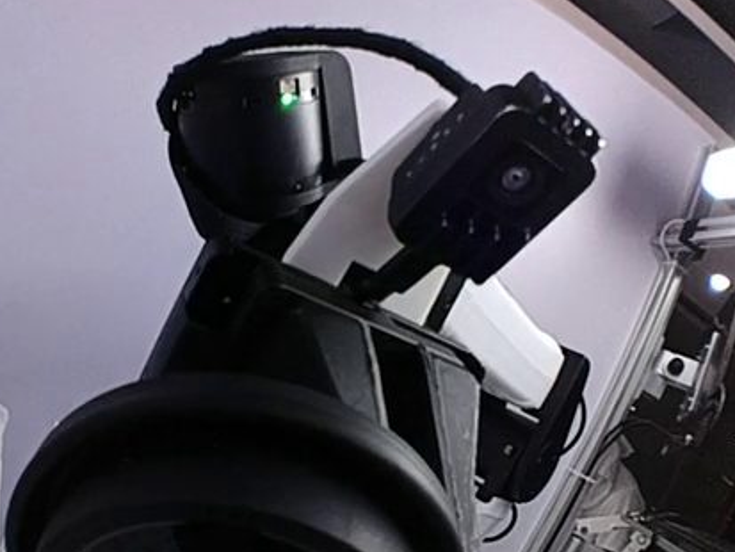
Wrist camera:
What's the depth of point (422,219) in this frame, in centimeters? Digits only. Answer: 15.3
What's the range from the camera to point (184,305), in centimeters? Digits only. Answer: 16.1
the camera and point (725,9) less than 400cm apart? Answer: Yep
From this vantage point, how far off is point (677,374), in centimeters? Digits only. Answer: 74.1
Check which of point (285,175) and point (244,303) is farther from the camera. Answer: point (285,175)
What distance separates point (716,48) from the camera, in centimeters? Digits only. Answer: 210.7
